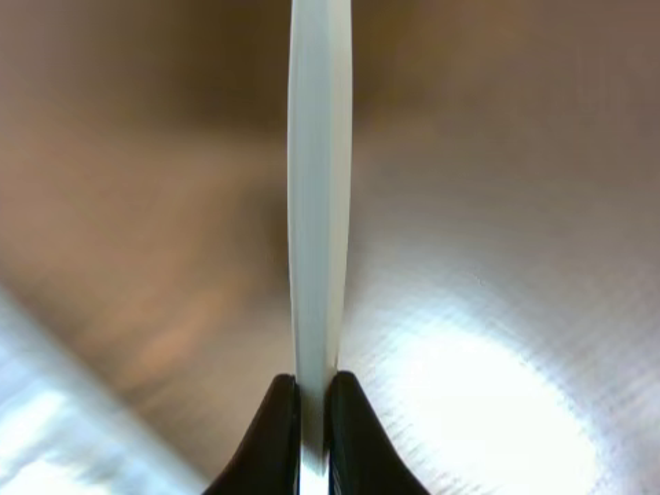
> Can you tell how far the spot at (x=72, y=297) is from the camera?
approximately 208 mm
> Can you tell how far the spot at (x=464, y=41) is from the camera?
approximately 162 mm
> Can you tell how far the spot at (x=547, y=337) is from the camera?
approximately 184 mm
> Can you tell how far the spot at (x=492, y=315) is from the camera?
approximately 185 mm
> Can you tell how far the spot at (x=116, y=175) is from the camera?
approximately 191 mm
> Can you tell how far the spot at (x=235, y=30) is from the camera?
approximately 170 mm
